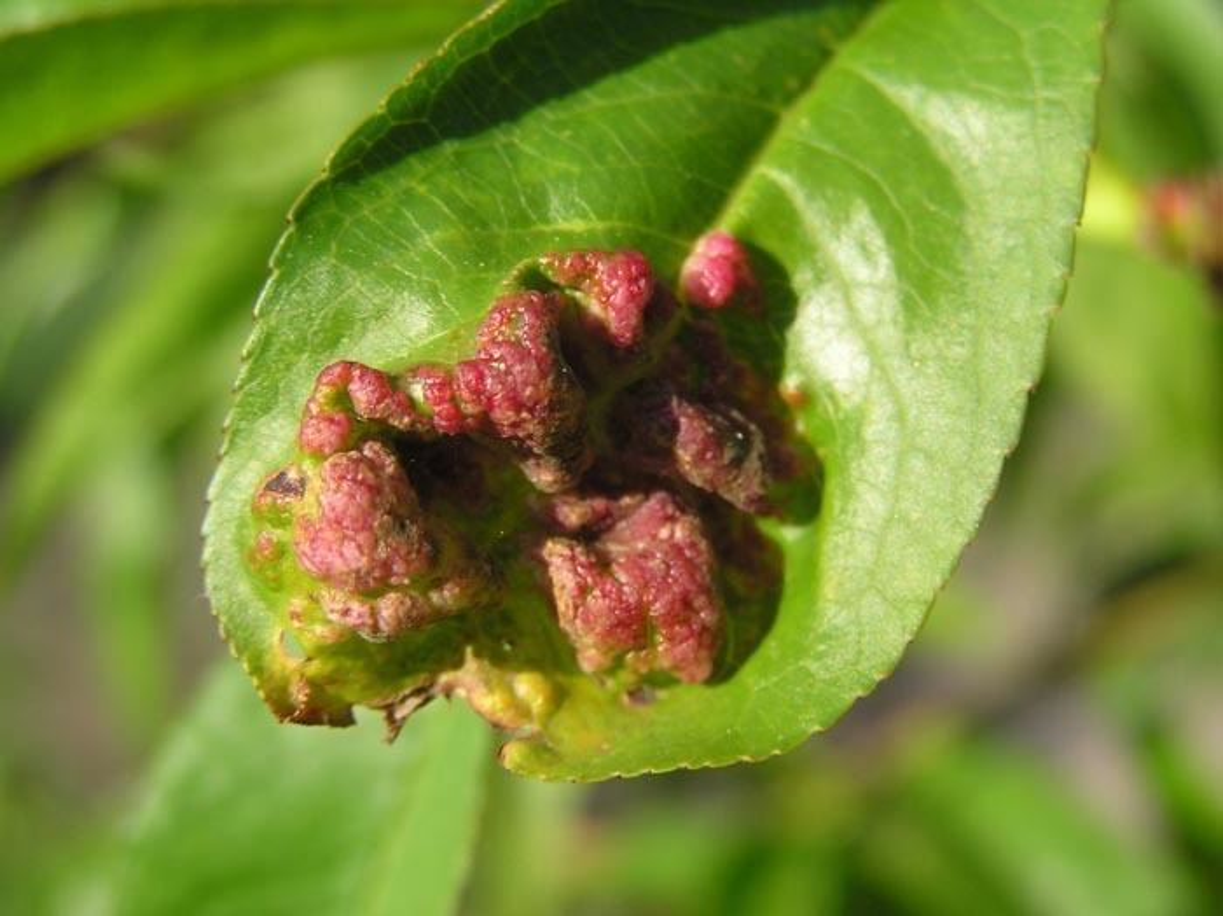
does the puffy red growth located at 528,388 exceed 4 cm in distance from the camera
Yes
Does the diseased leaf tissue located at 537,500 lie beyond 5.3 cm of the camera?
Yes
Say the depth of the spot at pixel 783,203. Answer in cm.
Around 9.8 cm
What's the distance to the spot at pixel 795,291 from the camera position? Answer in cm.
Around 9.7 cm
